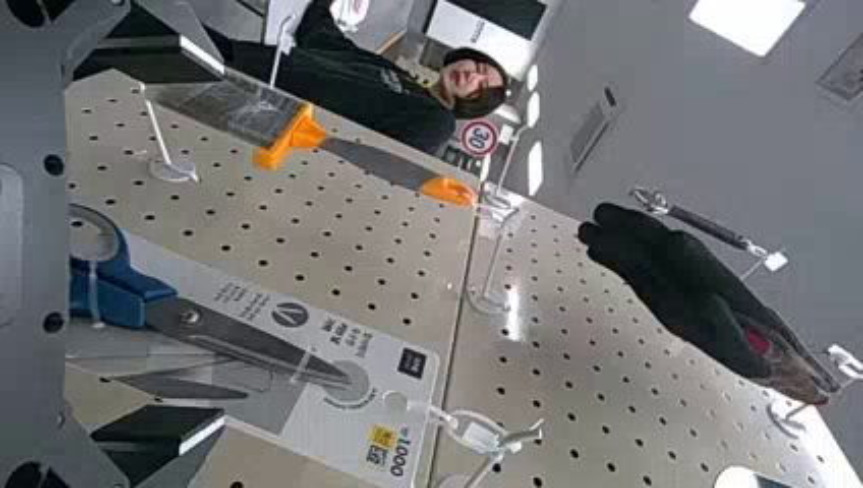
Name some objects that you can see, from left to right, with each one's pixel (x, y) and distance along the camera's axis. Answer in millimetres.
1. blue handled scissors: [129, 297]; 174 mm
2. metal display hook: [163, 167]; 357 mm
3. white plastic hook: [395, 403]; 188 mm
4. metal display hook: [485, 299]; 389 mm
5. metal display hook: [652, 200]; 486 mm
6. black glove: [695, 295]; 305 mm

